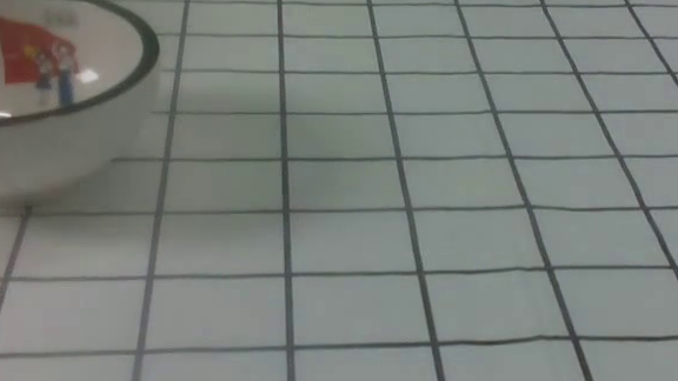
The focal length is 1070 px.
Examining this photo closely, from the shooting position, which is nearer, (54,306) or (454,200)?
(54,306)

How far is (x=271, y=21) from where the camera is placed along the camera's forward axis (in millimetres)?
570

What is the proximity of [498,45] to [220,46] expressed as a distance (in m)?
0.141

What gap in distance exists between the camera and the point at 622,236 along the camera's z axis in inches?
16.09

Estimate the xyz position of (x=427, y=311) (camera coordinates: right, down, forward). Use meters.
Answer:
(0.031, 0.042, 0.368)

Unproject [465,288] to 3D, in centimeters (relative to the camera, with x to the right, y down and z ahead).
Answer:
(4.5, 3.5, 38.0)

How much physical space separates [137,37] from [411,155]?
0.121m

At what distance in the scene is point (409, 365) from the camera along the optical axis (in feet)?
1.131

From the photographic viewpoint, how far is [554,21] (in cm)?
58.2

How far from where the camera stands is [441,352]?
35.0 cm

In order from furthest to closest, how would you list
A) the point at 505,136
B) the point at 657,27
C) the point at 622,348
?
the point at 657,27
the point at 505,136
the point at 622,348

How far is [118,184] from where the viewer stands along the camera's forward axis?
43.4cm

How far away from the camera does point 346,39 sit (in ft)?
1.824

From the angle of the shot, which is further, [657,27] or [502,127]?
[657,27]

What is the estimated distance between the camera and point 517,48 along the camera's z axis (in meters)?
0.554

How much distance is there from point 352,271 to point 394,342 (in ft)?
0.139

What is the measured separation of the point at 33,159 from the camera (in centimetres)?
37.8

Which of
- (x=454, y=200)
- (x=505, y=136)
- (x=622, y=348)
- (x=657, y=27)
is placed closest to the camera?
(x=622, y=348)

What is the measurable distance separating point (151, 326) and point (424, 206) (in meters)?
0.122

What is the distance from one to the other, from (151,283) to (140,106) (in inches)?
2.60

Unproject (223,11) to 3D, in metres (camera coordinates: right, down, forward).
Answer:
(-0.060, -0.094, 0.580)

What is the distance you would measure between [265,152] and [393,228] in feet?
0.251

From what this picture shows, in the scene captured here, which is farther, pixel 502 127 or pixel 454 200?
pixel 502 127
